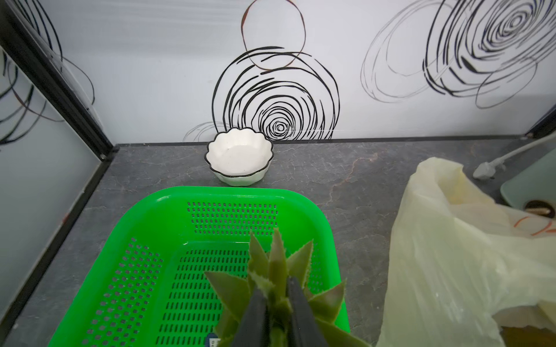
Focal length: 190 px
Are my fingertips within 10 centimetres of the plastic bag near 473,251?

No

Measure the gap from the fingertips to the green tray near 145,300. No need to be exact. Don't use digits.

Twenty-five centimetres

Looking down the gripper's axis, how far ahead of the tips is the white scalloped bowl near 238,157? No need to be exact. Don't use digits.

Thirty-five centimetres

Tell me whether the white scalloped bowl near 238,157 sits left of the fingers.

Yes

